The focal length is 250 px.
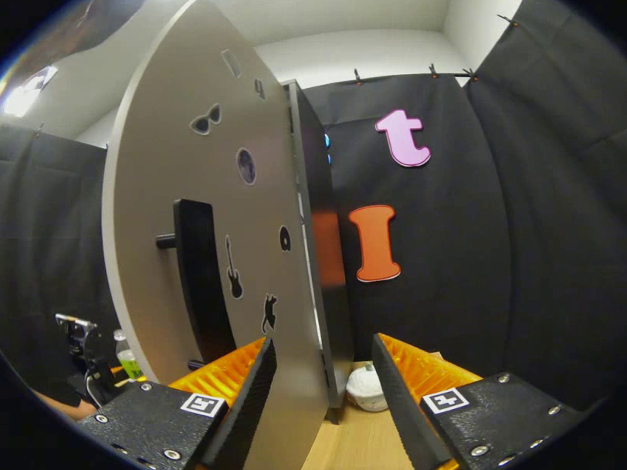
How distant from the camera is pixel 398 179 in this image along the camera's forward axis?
2.056 ft

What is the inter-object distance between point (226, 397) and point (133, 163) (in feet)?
0.421

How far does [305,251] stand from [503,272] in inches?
22.60

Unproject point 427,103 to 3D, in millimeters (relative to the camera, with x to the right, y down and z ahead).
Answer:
(346, -454, 598)

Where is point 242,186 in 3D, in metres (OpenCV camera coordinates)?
(-0.063, -0.048, 0.208)

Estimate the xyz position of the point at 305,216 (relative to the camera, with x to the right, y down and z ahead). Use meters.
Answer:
(-0.012, -0.030, 0.360)

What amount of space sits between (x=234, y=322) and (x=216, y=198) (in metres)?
0.104

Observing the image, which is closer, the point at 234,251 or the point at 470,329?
the point at 234,251

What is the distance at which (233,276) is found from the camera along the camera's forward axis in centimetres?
17.8

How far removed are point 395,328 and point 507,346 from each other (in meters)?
0.388

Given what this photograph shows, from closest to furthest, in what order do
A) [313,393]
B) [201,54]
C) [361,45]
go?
1. [201,54]
2. [313,393]
3. [361,45]

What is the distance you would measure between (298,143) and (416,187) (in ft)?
1.293

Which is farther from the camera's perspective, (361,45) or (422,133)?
(361,45)

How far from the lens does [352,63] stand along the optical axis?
1045 mm

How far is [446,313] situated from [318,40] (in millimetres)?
1775

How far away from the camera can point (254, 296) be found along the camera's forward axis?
204 mm

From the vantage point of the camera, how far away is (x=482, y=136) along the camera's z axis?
1.811ft

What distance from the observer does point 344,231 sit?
0.667 m

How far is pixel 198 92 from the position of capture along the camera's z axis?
14.3 cm

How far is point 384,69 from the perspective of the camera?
1.005 metres

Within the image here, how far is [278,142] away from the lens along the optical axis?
0.304 meters

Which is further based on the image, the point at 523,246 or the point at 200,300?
the point at 523,246

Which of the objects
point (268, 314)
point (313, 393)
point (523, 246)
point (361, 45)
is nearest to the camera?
point (268, 314)
